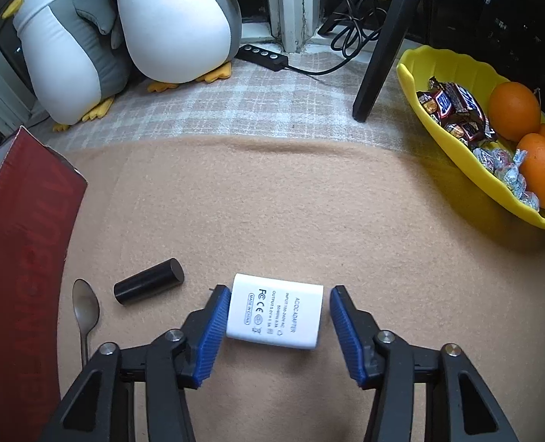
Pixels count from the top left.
Relative to the camera, the spot at <379, 216> sits at a depth of 148 mm.
From the look of it, the white power adapter near <274, 313> is 111 mm from the camera.
From the lens, the yellow bowl near <431, 97> is about 139 mm away.
In camera coordinates, the metal spoon near <85, 313> has a depth of 132 mm.
In camera coordinates, the black cylinder near <148, 281> has a depth of 131 mm.
A straight line from the metal spoon near <85, 313> to the white power adapter near <274, 313> would be 154 mm long.
Relative to the camera, the spot at <272, 135> sits at a depth of 182 mm.
The depth of the spot at <308, 188> is 160 mm.
